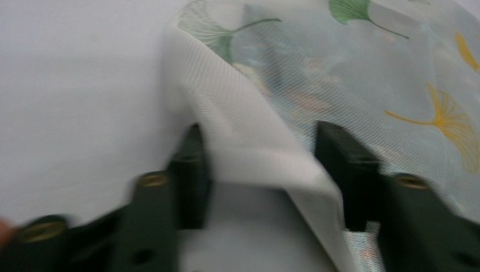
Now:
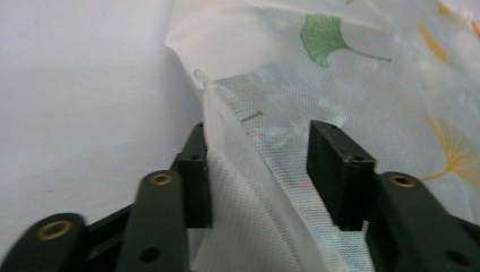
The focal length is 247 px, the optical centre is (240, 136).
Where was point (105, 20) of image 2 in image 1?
[167, 27]
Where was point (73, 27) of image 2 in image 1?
[137, 33]
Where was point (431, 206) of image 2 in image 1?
on the gripper
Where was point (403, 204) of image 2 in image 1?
on the gripper
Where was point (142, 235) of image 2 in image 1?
on the gripper
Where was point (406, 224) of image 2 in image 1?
on the gripper
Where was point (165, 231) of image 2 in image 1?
on the gripper
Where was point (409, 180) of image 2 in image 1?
on the gripper
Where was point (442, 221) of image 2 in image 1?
on the gripper
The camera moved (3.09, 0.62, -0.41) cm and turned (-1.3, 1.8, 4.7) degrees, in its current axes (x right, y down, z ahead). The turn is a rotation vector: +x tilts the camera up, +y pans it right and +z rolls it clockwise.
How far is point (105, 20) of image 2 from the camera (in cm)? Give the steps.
Match in image 1: (167, 27)
Lens distortion: small
With the camera's turn undone = (167, 27) rotated by (1.3, -1.8, -4.7) degrees = (149, 26)
Disparity in x = 149 − 105 = 44 px
Pixels from centre = 149 − 240 = -91 px
Depth = (focal length × move right − pixels from centre × move ahead) / disparity = (247 × 3.09 − (-91) × (-0.41)) / 44 = (763.23 − 37.31) / 44 = 725.92 / 44 = 16.5 cm
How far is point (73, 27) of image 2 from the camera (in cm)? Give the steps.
Match in image 1: (137, 33)
Lens distortion: small
With the camera's turn undone = (137, 33) rotated by (1.3, -1.8, -4.7) degrees = (118, 34)
Disparity in x = 118 − 73 = 45 px
Pixels from centre = 118 − 240 = -122 px
Depth = (focal length × move right − pixels from centre × move ahead) / disparity = (247 × 3.09 − (-122) × (-0.41)) / 45 = (763.23 − 50.02) / 45 = 713.21 / 45 = 15.8 cm
